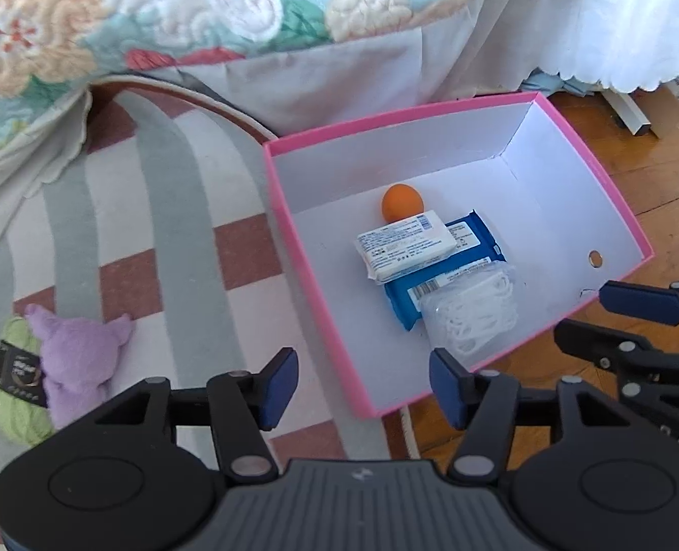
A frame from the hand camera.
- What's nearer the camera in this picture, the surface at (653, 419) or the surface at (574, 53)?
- the surface at (653, 419)
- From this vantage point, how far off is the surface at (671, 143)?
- 47.9cm
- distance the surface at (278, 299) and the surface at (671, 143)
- 75.0cm
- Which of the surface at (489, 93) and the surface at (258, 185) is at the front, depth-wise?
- the surface at (258, 185)
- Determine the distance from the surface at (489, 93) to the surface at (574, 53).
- 13.1cm
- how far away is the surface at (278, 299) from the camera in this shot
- 33.4cm
